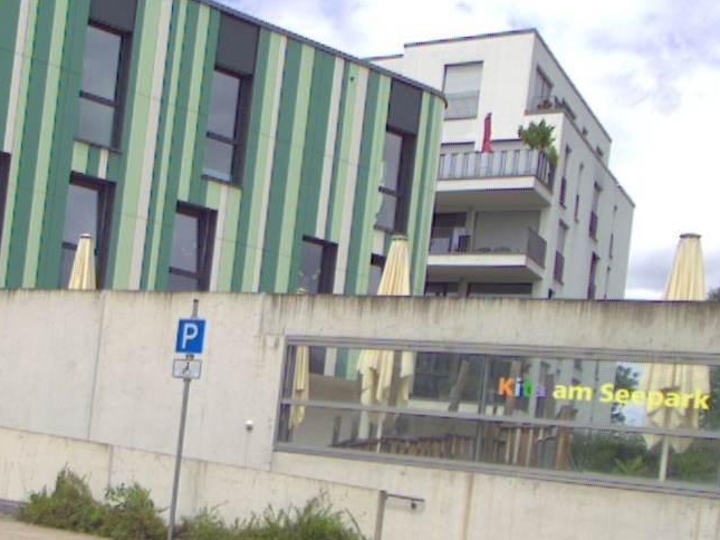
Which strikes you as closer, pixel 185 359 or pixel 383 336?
pixel 185 359

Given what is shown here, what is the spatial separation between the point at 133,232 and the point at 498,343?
41.3ft

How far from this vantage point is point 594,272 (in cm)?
5532

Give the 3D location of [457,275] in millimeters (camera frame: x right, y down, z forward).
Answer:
(3823, 321, 47823)

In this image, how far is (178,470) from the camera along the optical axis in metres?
13.7

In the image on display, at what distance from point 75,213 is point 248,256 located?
14.1 feet

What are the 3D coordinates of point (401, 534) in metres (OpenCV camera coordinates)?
(0.54, 3.23, 14.14)

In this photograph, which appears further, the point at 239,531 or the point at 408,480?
the point at 408,480

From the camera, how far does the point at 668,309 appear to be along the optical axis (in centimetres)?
1350

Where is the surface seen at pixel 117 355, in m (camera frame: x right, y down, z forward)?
(-3.62, 1.19, 16.39)

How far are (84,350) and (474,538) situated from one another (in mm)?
6628

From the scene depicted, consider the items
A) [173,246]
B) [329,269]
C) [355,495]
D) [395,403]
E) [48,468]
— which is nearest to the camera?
[355,495]

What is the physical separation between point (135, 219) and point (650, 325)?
14.0 m

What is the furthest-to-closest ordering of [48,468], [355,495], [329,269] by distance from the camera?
[329,269], [48,468], [355,495]

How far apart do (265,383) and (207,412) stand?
0.98 metres

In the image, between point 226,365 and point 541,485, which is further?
point 226,365

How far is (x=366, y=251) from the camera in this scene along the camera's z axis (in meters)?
29.4

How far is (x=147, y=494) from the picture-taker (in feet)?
45.3

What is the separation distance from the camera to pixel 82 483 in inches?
560

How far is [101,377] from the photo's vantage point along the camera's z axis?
16.4 meters

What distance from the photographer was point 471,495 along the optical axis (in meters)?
13.9

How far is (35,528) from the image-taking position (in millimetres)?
13003

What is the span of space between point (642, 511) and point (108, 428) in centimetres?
754
